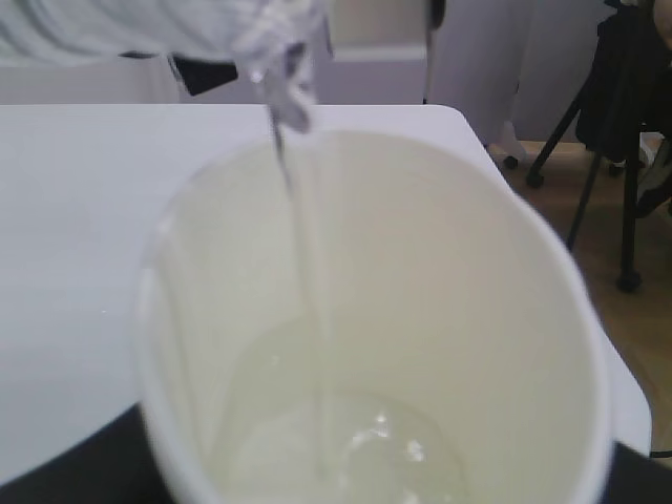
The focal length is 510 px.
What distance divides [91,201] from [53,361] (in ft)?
0.539

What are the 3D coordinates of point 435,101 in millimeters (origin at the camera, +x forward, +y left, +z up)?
(2007, -384, 519)

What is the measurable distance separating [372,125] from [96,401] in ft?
1.229

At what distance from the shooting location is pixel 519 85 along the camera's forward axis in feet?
6.850

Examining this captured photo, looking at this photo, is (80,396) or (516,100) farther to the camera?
(516,100)

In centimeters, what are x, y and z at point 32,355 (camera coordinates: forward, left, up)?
(27.6, 16.1, -6.4)

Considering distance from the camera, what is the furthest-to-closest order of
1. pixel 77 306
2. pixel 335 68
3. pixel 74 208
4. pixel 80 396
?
1. pixel 335 68
2. pixel 74 208
3. pixel 77 306
4. pixel 80 396

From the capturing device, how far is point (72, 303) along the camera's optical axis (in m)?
0.309

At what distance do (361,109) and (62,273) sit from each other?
1.153 feet

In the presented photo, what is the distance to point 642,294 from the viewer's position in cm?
159.2

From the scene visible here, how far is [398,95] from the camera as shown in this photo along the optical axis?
1.911 metres

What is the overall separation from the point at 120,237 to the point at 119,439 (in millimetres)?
313

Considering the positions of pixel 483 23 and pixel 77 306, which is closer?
pixel 77 306

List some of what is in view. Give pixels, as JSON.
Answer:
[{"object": "water stream", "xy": [307, 273]}, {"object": "dark tripod", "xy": [630, 179]}]

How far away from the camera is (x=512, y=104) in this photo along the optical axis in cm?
213.1

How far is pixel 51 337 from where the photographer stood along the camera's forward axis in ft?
0.941

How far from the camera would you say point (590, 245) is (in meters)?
1.790

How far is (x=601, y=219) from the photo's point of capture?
6.285 ft
